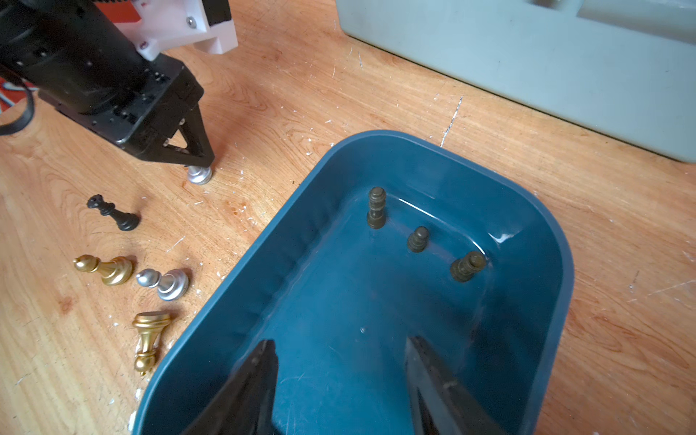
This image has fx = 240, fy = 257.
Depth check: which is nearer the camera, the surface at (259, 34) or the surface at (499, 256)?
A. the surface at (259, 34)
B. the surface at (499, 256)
B. the surface at (499, 256)
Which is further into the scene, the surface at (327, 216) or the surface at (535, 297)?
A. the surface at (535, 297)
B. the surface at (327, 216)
B. the surface at (327, 216)
